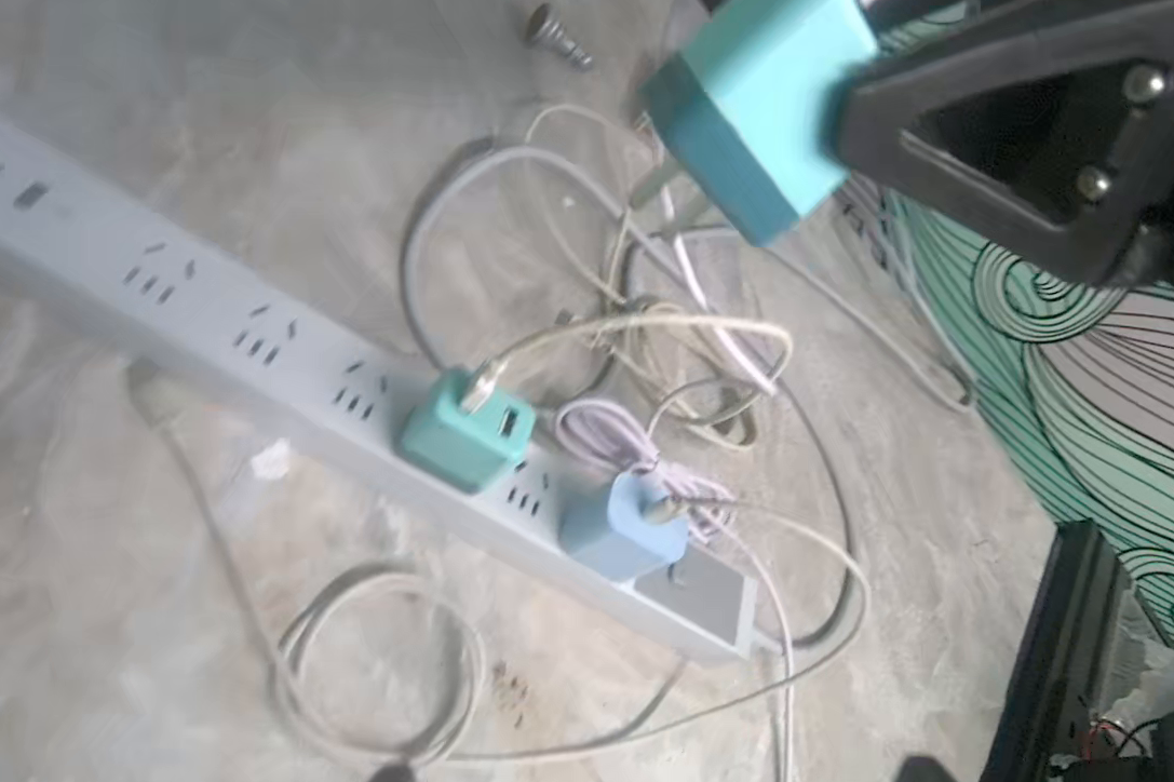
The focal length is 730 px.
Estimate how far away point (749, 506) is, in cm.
45.5
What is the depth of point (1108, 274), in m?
0.173
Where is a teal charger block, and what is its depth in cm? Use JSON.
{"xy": [745, 92], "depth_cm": 14.8}
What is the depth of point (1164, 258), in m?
0.169
